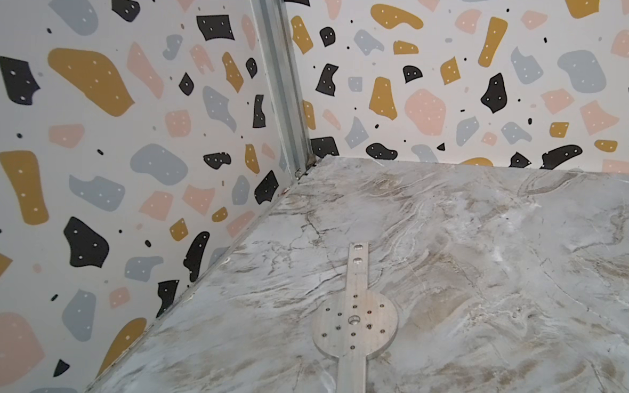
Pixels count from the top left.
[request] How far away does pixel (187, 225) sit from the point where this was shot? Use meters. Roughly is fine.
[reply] 0.43 m
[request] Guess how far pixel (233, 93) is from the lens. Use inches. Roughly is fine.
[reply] 19 in
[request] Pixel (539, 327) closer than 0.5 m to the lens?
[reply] yes
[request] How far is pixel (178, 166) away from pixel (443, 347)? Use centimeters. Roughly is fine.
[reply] 32 cm
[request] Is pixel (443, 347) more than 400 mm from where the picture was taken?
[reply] no
